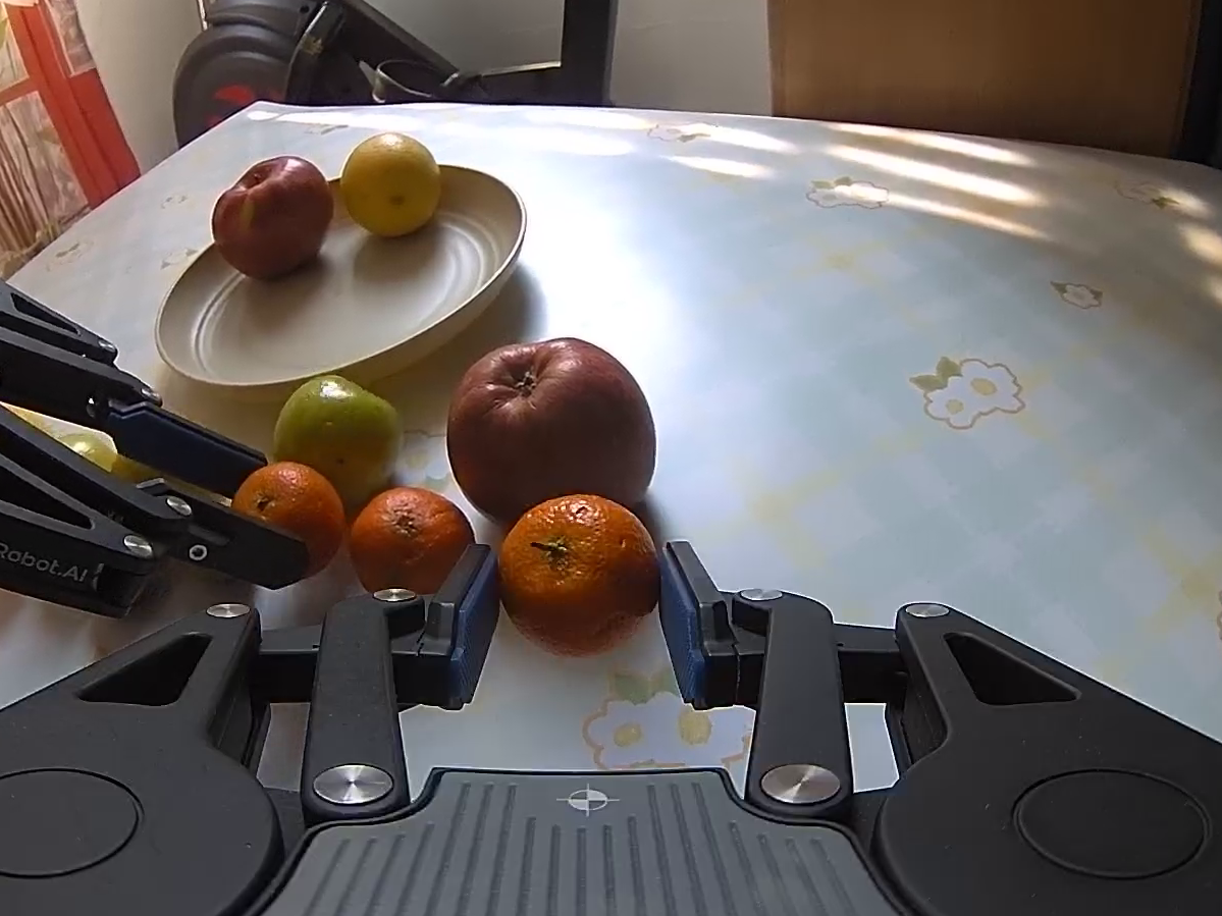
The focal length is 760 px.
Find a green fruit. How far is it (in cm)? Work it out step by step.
Position in the image: (333, 427)
Endpoints: (285, 402), (391, 470)
Apparent span = √((391 − 285)² + (470 − 402)²) = 126 px
True span ≈ 4.5 cm
Distance from the camera = focal length × true span / apparent span = 760 × 4.5 / 126 = 27.1 cm
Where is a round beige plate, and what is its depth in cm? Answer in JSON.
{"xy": [372, 303], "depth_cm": 36.6}
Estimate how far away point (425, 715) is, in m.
0.205
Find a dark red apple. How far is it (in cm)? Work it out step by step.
Position in the image: (553, 418)
Endpoints: (446, 441), (651, 415)
Apparent span = √((651 − 446)² + (441 − 415)²) = 207 px
True span ≈ 6.3 cm
Distance from the camera = focal length × true span / apparent span = 760 × 6.3 / 207 = 23.1 cm
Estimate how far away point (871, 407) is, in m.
0.270
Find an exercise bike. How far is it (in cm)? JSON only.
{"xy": [287, 36], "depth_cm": 98.8}
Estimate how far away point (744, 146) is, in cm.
45.7
